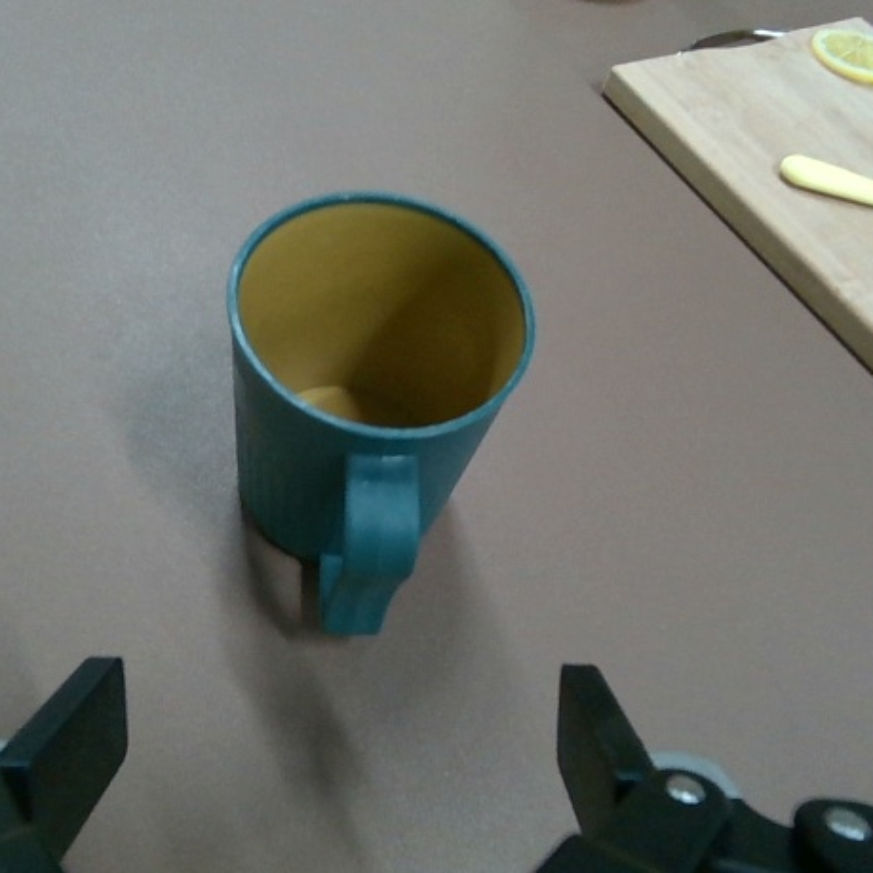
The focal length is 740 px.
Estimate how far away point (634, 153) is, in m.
0.413
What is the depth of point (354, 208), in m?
0.214
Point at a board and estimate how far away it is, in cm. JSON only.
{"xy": [841, 208], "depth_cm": 39.1}
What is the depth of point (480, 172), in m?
0.380
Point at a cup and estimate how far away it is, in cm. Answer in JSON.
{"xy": [383, 377], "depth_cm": 28.2}
